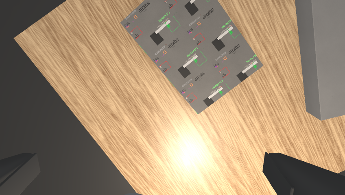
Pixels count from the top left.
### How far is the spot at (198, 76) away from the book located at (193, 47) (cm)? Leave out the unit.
4.9

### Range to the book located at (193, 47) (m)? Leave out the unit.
0.362

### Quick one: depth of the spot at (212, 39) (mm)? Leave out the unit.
358

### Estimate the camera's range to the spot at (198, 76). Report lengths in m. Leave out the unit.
0.376

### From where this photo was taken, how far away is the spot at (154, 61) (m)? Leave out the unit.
0.368

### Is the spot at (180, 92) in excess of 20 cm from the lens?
yes

